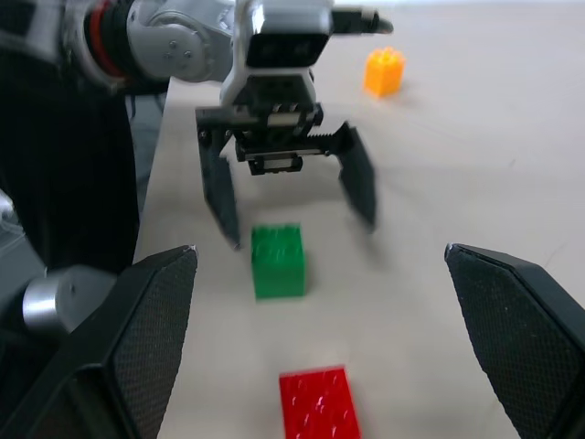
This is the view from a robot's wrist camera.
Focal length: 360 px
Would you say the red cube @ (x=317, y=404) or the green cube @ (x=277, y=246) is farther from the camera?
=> The green cube is further.
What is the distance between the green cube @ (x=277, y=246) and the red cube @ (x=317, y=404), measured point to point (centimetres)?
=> That's roughly 8.5 centimetres.
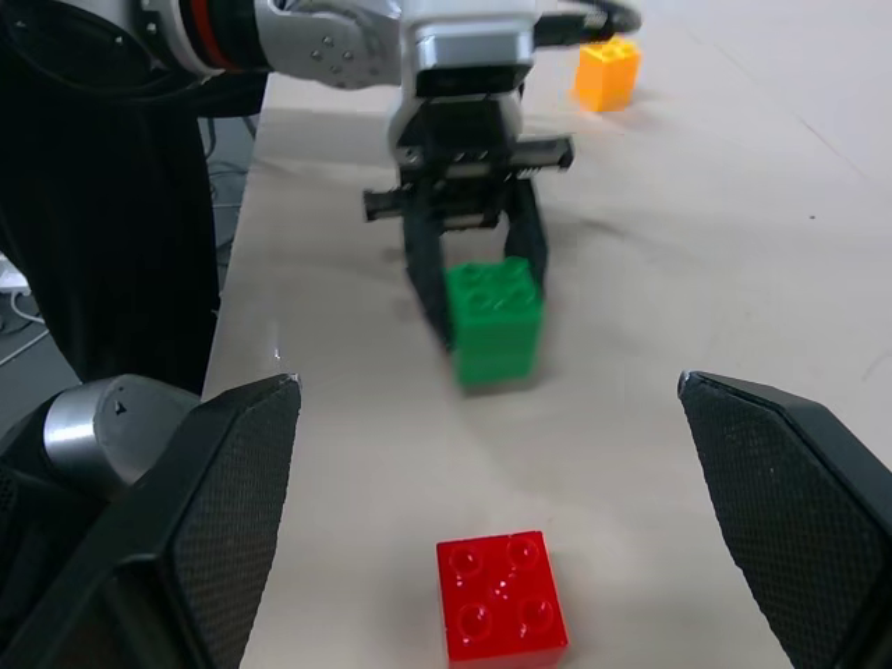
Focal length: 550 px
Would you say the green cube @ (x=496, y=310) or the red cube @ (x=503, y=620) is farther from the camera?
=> The green cube is further.
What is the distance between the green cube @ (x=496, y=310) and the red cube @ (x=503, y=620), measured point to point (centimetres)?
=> That's roughly 10.1 centimetres.
